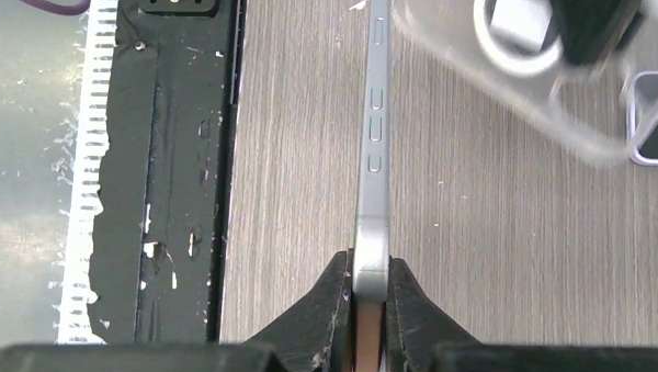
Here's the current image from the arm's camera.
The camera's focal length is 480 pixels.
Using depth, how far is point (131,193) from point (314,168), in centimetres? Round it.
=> 16 cm
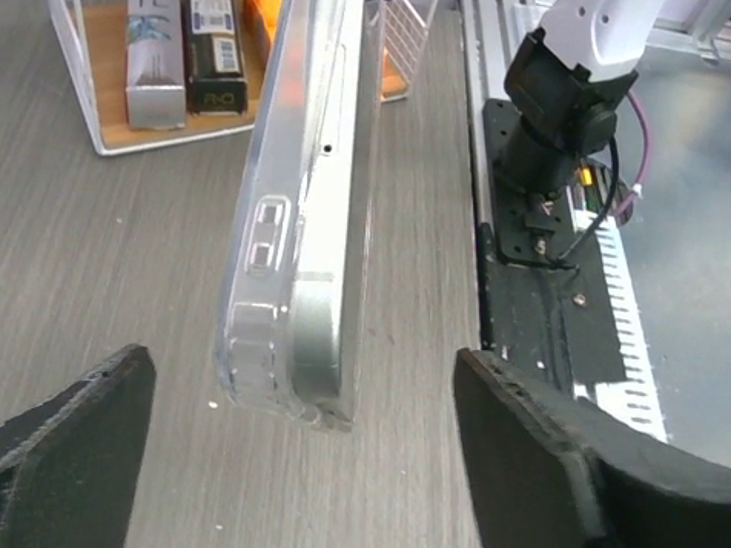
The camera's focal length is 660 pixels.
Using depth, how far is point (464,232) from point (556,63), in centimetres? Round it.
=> 16 cm
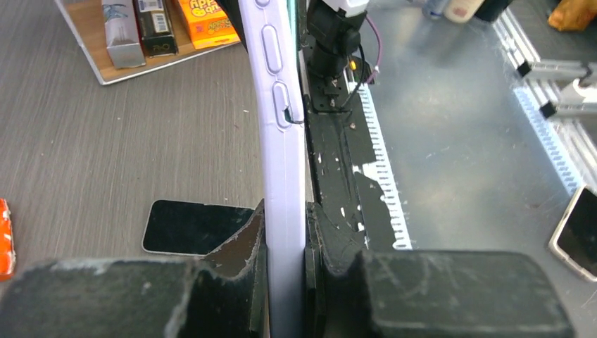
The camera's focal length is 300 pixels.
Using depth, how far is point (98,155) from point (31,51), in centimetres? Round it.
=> 24 cm
